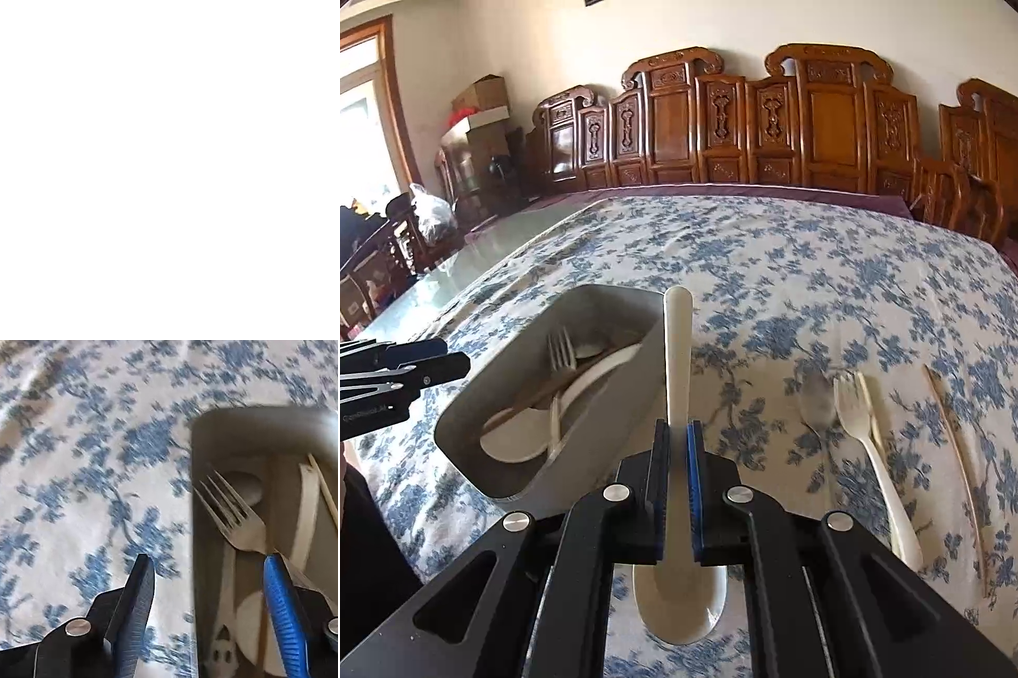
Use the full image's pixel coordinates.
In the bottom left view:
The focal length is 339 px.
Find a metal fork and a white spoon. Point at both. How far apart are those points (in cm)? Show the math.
Metal fork: at (236, 513), depth ≈ 23.0 cm
White spoon: at (307, 511), depth ≈ 22.2 cm
Offset across the image ≈ 4.8 cm
Depth offset = 23.0 - 22.2 = 0.8 cm
Straight-line distance = sqrt(offset across the image^2 + depth offset^2) = sqrt(4.8^2 + 0.8^2) = 4.9 cm
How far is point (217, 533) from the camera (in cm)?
23.6
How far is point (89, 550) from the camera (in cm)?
23.1
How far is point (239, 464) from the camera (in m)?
0.280
